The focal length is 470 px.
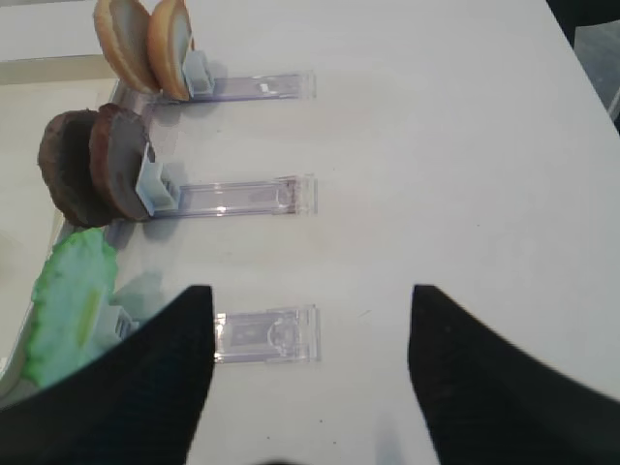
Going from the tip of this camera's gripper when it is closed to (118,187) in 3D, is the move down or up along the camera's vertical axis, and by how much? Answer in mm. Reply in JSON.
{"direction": "up", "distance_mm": 47}

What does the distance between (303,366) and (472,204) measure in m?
0.19

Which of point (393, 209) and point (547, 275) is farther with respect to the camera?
point (393, 209)

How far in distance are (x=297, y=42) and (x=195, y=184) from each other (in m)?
0.23

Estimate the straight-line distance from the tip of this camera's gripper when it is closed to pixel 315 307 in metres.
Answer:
0.23

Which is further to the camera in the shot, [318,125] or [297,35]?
[297,35]

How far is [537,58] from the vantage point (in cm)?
49.7

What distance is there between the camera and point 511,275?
1.156 feet

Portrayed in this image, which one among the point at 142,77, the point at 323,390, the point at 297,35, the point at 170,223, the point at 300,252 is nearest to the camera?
the point at 323,390

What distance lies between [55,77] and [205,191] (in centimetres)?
26.1

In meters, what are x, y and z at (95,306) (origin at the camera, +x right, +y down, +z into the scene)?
(-0.138, 0.057, 0.303)

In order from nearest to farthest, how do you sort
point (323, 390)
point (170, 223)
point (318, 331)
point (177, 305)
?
point (177, 305) < point (323, 390) < point (318, 331) < point (170, 223)

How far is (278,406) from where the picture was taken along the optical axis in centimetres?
30.9

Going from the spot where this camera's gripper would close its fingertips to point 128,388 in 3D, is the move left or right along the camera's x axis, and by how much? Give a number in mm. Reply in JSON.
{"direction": "left", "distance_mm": 28}

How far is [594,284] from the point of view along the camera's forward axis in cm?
34.4

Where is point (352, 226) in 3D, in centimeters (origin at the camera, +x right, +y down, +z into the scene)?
(3.2, 0.7, 38.8)

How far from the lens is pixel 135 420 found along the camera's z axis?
0.07 m

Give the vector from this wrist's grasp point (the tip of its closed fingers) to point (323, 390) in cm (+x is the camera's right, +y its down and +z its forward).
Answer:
(0.7, 8.9, 19.0)

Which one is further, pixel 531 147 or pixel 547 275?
pixel 531 147

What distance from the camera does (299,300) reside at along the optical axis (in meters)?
0.35

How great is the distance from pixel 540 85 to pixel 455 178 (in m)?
0.15

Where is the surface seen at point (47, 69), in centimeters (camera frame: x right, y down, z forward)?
(-29.2, -16.4, 52.6)

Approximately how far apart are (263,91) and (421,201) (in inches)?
8.28

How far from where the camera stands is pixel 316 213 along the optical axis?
0.40 meters

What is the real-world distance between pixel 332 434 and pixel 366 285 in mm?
107

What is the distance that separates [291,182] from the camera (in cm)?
41.9

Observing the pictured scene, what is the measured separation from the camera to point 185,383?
0.10 meters
